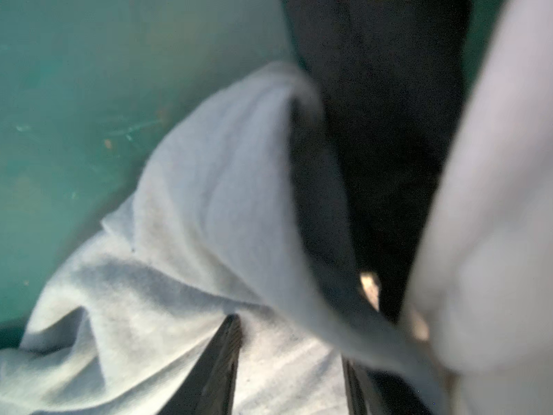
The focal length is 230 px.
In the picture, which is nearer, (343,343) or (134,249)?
(343,343)

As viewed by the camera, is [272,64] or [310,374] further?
[310,374]

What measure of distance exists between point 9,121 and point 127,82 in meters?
0.045

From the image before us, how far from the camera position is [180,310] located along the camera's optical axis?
93 millimetres

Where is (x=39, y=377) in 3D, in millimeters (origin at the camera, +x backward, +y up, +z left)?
(-107, -68, 101)

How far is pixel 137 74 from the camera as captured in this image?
76 millimetres

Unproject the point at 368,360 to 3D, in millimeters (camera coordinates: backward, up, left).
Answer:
(-61, -37, -24)

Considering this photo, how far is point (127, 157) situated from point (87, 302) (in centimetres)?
5.4

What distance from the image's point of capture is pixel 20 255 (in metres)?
0.102

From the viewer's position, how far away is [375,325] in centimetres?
6.4

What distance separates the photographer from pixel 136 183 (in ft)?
0.293

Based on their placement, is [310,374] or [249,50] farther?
[310,374]

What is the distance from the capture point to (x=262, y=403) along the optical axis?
0.115 metres

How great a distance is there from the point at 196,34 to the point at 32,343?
0.140 m

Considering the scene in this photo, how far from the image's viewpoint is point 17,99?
0.265 ft

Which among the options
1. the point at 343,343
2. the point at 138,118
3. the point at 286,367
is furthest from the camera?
the point at 286,367

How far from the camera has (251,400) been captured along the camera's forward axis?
0.115m

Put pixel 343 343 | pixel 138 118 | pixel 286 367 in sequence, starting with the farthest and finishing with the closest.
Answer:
pixel 286 367
pixel 138 118
pixel 343 343

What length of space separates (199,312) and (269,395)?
56 millimetres

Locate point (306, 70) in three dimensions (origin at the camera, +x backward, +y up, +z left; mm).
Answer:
(-72, 41, -10)

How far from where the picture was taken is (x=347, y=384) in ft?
0.314

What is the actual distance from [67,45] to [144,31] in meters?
0.025

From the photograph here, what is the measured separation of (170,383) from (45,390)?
5.3cm
